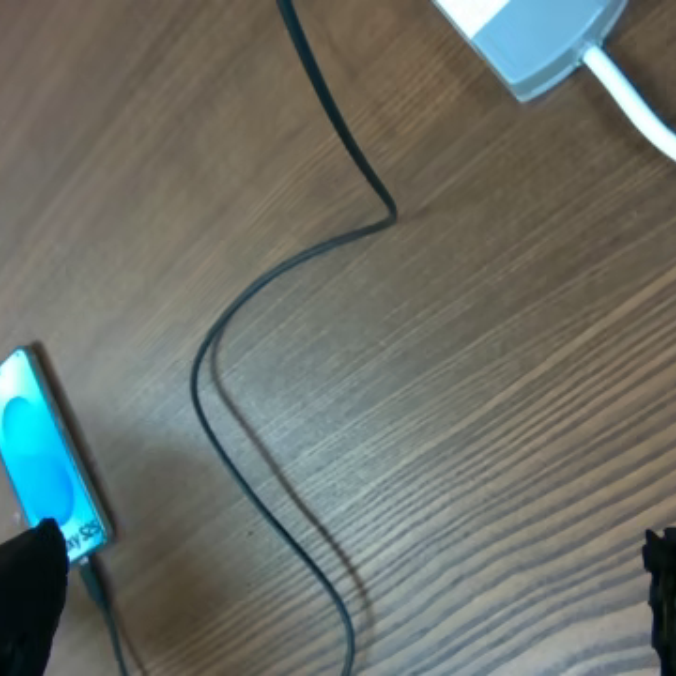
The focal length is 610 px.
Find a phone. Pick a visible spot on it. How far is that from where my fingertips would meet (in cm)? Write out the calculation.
Where the fingertips would meet: pixel (359, 559), depth ≈ 9.5 cm
Phone: pixel (38, 453), depth ≈ 40.6 cm
Ahead = object depth − fingertip depth = 40.6 − 9.5 = 31.1 cm
Right of the fingertips ≈ -21.6 cm
Down from the fingertips ≈ 4.4 cm
Distance = √(ahead² + right² + down²) = √(31.1² + (-21.6)² + 4.4²) = 38.1 cm
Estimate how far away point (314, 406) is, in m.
0.322
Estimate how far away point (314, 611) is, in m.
0.328
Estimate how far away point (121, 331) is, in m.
0.380
